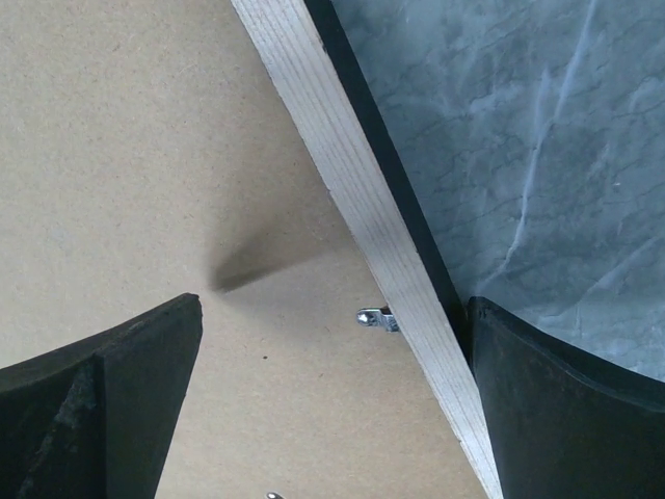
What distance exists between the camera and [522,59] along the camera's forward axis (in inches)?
4.22

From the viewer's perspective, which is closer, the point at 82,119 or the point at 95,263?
the point at 82,119

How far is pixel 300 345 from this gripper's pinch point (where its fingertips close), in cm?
2.9

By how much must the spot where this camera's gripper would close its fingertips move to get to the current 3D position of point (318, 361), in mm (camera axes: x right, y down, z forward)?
(-5, 25, 23)

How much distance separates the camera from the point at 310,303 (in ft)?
0.517

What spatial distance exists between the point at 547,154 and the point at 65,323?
194 millimetres

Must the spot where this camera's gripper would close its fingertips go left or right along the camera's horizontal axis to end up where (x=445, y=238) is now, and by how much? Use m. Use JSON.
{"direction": "right", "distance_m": 0.035}

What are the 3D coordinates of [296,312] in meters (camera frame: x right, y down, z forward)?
(-0.013, 0.022, 0.161)

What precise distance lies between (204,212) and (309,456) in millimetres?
128

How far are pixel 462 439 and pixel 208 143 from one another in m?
0.132

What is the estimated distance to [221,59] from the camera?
12.0 centimetres

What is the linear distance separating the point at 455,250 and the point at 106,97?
0.373 feet

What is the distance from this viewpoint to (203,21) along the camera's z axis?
11.5cm

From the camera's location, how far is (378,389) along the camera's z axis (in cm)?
17.4

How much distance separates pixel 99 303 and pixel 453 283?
0.448ft

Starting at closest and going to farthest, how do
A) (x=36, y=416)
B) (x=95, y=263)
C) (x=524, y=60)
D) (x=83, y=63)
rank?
1. (x=36, y=416)
2. (x=524, y=60)
3. (x=83, y=63)
4. (x=95, y=263)

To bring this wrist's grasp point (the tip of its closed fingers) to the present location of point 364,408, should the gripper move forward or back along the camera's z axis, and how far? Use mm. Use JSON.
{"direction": "forward", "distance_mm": 32}

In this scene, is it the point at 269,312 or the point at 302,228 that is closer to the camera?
the point at 302,228

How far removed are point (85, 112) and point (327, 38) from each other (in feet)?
0.262

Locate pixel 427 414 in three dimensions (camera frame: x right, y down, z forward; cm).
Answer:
(3.7, 6.5, 17.5)

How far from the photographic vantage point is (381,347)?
0.529 ft

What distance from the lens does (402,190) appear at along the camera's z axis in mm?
126

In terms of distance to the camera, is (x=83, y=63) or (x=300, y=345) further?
(x=300, y=345)

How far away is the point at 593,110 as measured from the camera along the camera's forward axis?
0.109 meters

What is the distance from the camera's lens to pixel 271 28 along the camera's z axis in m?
0.103

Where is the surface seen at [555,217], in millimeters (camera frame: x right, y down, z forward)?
(64, -9, 127)

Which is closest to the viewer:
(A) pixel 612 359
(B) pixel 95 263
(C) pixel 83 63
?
(C) pixel 83 63
